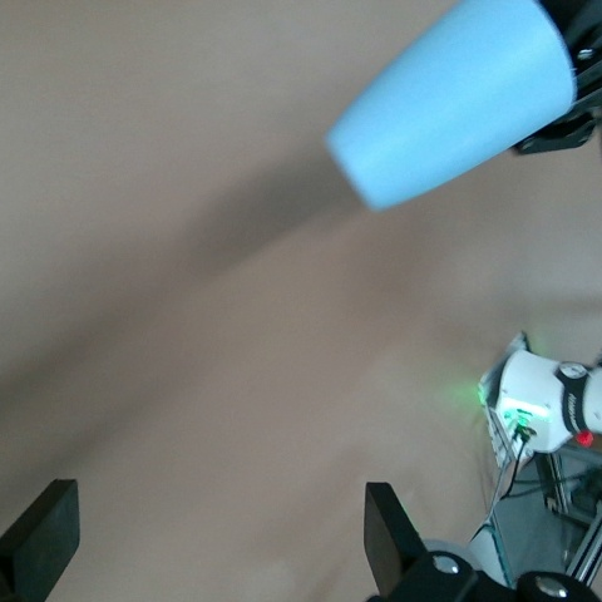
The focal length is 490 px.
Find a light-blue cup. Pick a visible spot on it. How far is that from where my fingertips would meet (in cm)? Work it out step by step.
Where the fingertips would meet: pixel (224, 490), depth ≈ 16.4 cm
Light-blue cup: pixel (485, 78), depth ≈ 25.5 cm
Forward = object depth − fingertip depth = 25.5 − 16.4 = 9.1 cm
Right of the fingertips ≈ 13.3 cm
Down from the fingertips ≈ -18.3 cm
Distance = √(forward² + right² + down²) = √(9.1² + 13.3² + (-18.3)²) = 24.4 cm
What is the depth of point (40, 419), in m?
0.448
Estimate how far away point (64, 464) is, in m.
0.462
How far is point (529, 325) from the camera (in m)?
1.009
